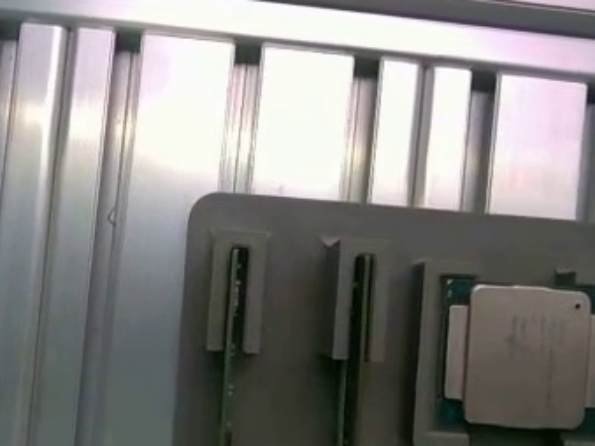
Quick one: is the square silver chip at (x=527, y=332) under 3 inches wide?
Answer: Yes
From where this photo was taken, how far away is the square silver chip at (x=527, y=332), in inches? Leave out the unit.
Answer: 8.2
